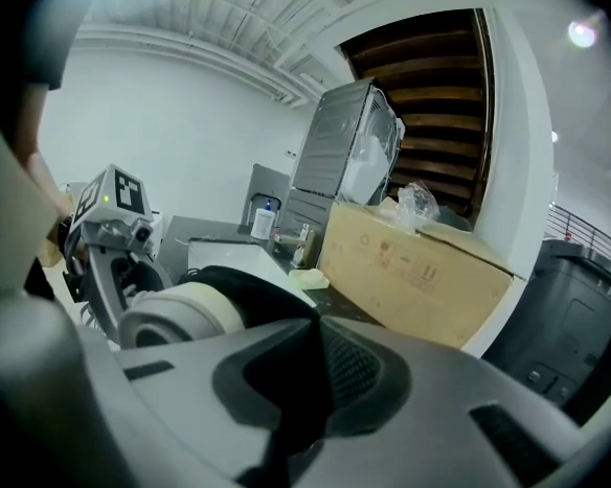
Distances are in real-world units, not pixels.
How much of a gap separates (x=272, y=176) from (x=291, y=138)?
775 millimetres

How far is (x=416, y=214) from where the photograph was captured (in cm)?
42.4

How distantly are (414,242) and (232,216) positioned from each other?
243.7 cm

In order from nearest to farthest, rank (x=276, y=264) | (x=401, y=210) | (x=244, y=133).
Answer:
(x=401, y=210)
(x=276, y=264)
(x=244, y=133)

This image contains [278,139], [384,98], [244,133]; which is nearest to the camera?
[384,98]

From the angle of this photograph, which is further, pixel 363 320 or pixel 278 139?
pixel 278 139

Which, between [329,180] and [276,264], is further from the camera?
[329,180]

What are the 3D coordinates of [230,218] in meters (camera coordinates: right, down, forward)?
(-1.145, -0.377, 2.279)

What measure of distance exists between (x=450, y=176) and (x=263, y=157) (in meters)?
2.576

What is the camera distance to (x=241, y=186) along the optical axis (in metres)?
2.203

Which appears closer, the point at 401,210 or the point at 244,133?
the point at 401,210

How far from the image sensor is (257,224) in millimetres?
759

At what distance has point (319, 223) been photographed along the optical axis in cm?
95.7

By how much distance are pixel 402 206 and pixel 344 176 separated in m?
0.484

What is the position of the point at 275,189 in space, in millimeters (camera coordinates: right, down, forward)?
(-491, -883, 2465)

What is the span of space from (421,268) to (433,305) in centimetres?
9.3

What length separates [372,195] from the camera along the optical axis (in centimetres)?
98.8

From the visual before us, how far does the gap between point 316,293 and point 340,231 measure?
208 mm

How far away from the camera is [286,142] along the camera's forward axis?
7.739 feet

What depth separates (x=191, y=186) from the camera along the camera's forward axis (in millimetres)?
1806

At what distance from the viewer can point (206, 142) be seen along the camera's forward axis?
5.584 ft

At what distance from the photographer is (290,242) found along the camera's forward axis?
0.527 meters

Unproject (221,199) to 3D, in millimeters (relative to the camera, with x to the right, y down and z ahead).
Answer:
(-1225, -642, 2096)
